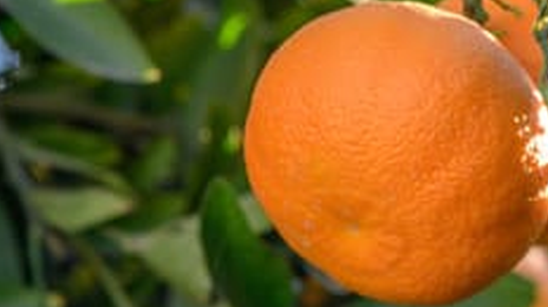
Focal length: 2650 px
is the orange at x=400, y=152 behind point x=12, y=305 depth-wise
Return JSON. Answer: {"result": false}
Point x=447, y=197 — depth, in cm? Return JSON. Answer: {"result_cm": 58.0}
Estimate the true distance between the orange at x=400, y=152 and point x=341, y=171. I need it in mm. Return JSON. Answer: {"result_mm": 14}
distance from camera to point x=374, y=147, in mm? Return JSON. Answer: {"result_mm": 577}
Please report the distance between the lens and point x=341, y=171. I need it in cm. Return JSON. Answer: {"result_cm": 57.9}
